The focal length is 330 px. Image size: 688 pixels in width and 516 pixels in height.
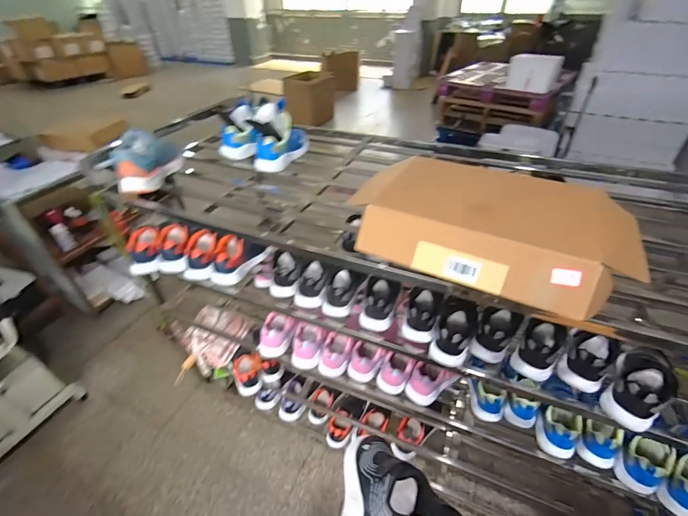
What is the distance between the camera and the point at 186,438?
1312 mm

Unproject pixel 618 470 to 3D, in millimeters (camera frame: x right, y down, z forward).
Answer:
(590, 457, 705)

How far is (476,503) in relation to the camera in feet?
3.737

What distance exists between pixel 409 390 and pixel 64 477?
1327mm

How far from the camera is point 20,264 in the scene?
150.6cm

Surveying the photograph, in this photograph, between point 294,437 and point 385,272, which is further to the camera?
point 294,437

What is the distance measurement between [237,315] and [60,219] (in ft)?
3.423

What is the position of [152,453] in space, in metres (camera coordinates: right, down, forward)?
(-0.744, 0.760, 1.274)

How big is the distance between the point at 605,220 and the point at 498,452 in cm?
104.1

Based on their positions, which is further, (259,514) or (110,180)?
(259,514)

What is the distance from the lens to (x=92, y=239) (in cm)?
159.2

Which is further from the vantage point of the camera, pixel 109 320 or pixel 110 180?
pixel 109 320

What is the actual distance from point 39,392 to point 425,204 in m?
1.637

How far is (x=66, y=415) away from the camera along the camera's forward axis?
1.358m

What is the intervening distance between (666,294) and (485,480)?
84.1 cm

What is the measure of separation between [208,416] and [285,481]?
42.0 centimetres

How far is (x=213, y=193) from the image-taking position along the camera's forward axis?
112.0cm

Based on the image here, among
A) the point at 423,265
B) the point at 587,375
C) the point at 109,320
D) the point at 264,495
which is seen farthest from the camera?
the point at 109,320

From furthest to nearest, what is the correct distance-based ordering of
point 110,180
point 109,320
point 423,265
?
point 109,320, point 110,180, point 423,265

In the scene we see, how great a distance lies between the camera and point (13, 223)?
1.351 meters

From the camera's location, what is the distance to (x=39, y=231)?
1.445m

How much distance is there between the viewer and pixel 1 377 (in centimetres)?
119.4

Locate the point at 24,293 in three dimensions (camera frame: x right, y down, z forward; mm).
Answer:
(-1490, 166, 1530)
